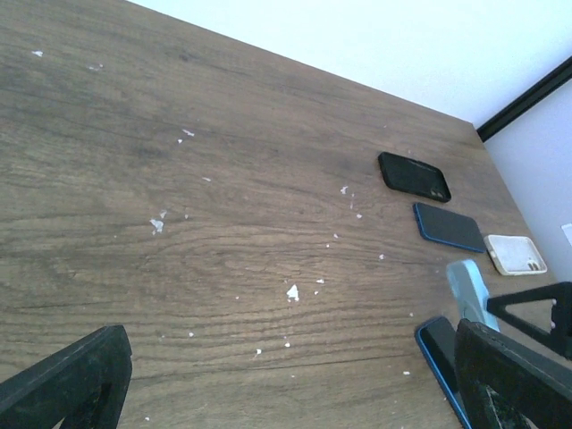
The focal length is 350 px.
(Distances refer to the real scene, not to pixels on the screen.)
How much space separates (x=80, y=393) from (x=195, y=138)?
40.0 cm

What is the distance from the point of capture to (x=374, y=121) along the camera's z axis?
0.67 metres

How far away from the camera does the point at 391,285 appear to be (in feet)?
1.55

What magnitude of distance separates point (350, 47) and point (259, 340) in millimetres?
548

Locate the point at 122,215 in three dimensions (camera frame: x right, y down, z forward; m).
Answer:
(-0.166, -0.002, 0.347)

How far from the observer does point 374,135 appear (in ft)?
2.11

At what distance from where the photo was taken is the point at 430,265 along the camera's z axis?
532 mm

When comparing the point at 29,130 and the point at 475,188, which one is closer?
the point at 29,130

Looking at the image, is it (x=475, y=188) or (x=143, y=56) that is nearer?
(x=143, y=56)

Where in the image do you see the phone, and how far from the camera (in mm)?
(439,353), 445 mm

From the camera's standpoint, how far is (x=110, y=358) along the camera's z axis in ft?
0.28

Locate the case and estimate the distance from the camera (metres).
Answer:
(470, 290), 0.389 metres

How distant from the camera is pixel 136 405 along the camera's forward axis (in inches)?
10.84

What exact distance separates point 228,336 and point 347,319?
0.483 feet

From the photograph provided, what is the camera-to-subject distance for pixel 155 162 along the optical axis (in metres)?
0.40

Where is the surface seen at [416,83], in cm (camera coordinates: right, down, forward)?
(27.4, -28.8, 74.9)

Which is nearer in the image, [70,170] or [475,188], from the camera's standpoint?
[70,170]

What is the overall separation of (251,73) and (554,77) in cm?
68.6

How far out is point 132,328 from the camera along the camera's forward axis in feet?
0.99
